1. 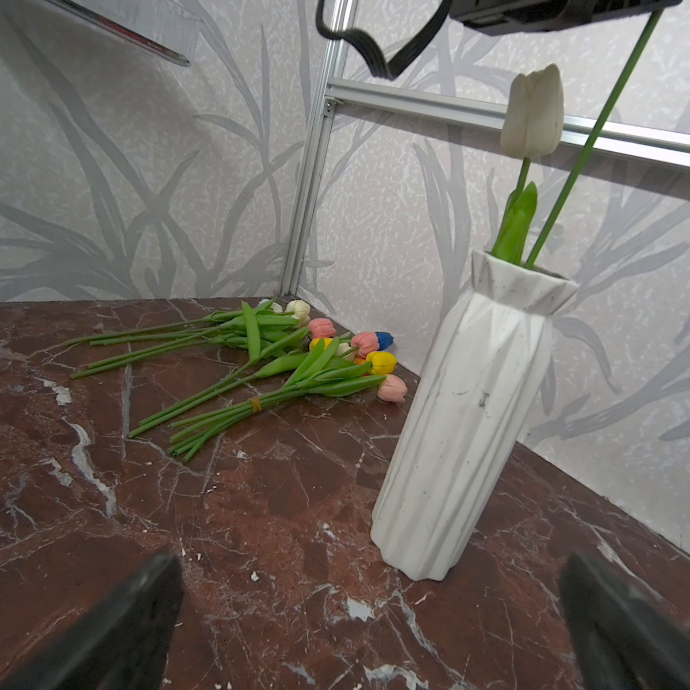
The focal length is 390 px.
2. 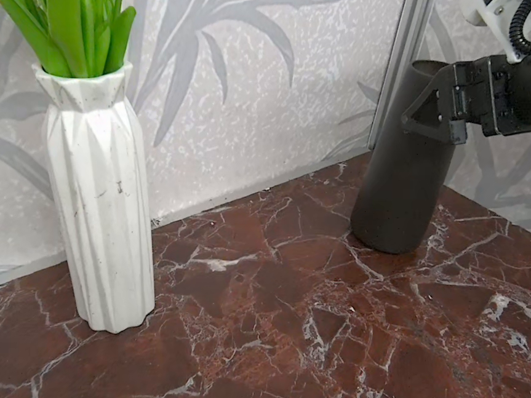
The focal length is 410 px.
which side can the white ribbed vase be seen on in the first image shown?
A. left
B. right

B

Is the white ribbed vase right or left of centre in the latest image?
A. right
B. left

B

